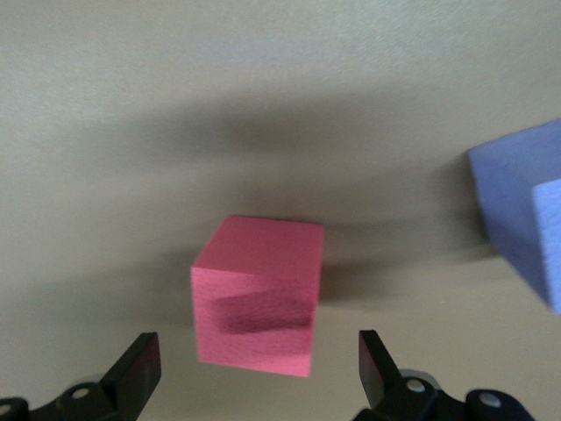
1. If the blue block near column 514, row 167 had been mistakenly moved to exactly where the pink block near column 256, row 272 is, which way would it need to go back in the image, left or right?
right
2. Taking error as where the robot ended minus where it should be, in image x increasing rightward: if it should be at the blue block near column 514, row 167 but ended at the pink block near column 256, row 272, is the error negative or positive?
negative
